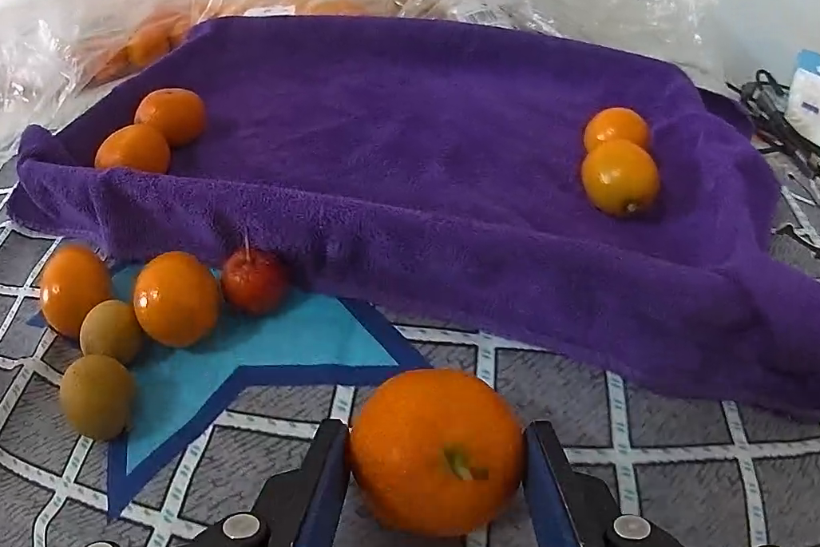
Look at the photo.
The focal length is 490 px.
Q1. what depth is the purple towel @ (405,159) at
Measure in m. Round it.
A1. Approx. 0.22 m.

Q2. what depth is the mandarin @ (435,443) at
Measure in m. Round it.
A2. Approx. 0.10 m.

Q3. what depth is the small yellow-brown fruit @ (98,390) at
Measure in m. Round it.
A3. Approx. 0.12 m.

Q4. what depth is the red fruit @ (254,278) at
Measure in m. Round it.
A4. Approx. 0.16 m.

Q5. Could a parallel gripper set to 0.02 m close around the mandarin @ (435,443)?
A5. Nope.

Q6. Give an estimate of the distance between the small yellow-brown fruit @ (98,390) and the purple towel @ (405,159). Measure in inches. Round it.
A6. Approx. 6 in.

